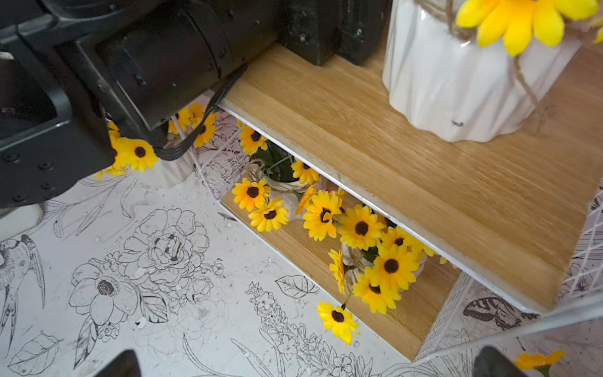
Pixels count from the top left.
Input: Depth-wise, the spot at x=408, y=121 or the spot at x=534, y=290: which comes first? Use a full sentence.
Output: Measured from the camera, the closer of the spot at x=408, y=121 and the spot at x=534, y=290 is the spot at x=534, y=290.
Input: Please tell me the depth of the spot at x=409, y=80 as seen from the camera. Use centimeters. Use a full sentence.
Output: Seen from the camera, the spot at x=409, y=80 lies at a depth of 18.0 cm.
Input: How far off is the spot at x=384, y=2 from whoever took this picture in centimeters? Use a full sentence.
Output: As far as I can tell, the spot at x=384, y=2 is 19.3 cm from the camera.
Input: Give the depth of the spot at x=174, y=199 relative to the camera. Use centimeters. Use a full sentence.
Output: Along the camera's viewing axis, the spot at x=174, y=199 is 47.7 cm out.
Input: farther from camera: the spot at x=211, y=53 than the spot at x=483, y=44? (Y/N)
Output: Y
